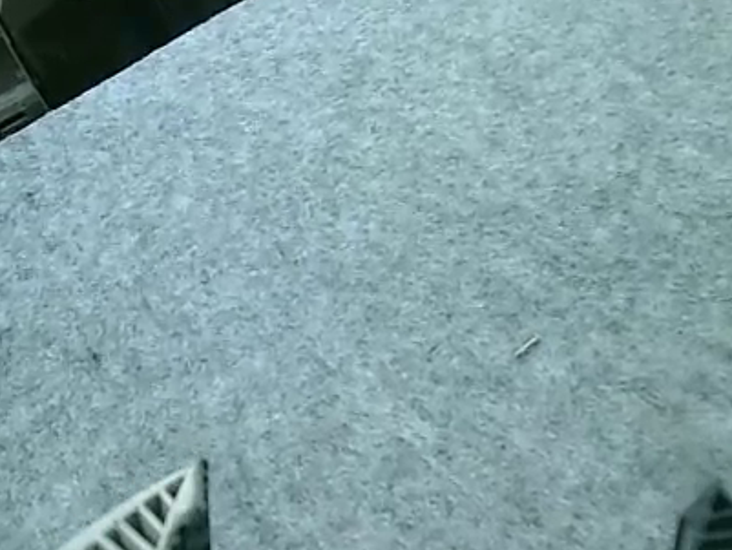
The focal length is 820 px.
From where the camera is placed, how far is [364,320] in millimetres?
286

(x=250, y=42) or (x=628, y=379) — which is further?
(x=250, y=42)

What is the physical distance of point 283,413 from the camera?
0.27 metres

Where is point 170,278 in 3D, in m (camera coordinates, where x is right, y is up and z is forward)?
(-0.076, -0.001, 0.317)

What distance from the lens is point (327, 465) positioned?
25.4 centimetres

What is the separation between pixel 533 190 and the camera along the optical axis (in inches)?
12.07

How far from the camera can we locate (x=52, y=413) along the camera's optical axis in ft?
0.94

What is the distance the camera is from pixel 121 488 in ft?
0.86

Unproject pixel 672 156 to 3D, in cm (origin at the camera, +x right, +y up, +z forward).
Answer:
(10.6, 4.1, 30.3)

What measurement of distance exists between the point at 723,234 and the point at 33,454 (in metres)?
0.24

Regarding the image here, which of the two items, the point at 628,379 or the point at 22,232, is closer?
the point at 628,379

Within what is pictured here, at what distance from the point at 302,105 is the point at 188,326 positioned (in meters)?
0.12

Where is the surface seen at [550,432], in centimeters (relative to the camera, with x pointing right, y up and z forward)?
(5.4, -4.7, 24.7)

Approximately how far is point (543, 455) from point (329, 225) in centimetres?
12.2

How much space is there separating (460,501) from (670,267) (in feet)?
0.34

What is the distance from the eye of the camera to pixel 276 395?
274mm

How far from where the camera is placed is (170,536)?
0.10m

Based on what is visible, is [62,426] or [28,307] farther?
[28,307]

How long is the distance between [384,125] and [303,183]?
0.138 feet

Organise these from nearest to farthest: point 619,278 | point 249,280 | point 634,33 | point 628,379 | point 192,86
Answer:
point 628,379 → point 619,278 → point 249,280 → point 634,33 → point 192,86

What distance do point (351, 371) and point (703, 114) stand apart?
0.517ft

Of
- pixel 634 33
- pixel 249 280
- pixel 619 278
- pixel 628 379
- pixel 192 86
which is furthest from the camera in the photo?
pixel 192 86

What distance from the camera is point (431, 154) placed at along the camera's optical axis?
1.079ft
